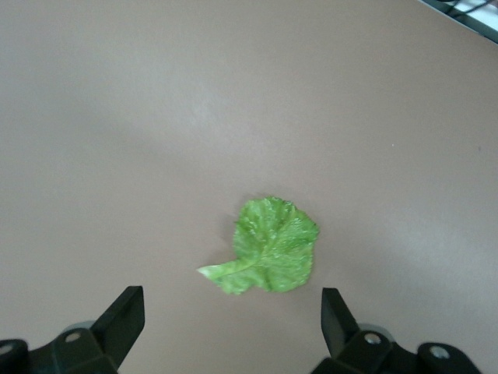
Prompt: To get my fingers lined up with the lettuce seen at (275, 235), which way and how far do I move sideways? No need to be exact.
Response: Just about 4 cm to the right.

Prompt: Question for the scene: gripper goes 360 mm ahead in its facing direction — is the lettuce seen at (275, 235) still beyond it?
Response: No

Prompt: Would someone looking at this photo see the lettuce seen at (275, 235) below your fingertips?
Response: No.

